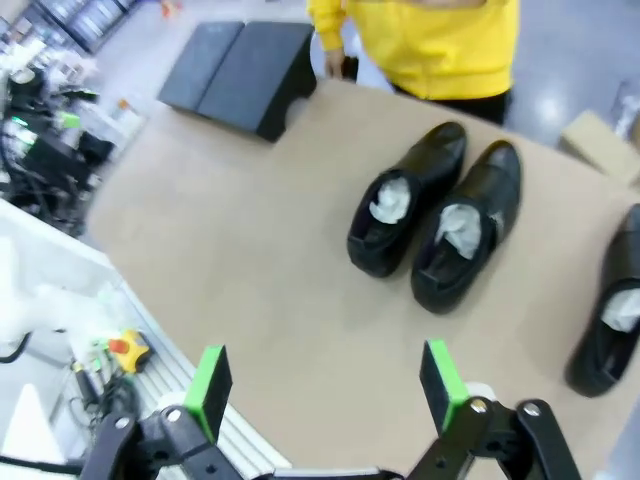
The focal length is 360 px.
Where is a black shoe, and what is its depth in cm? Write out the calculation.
Position in the image: (430, 167)
Edge pixels: (379, 175), (427, 208)
Size in pixels = sqrt((427 - 379)^2 + (208 - 175)^2) = 58 px
Real size: about 7.7 cm
Depth = focal length * real size / size in pixels = 360 * 7.7 / 58 = 47.8 cm
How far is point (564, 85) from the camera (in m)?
1.331
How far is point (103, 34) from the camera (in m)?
4.195
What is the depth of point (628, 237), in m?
0.340
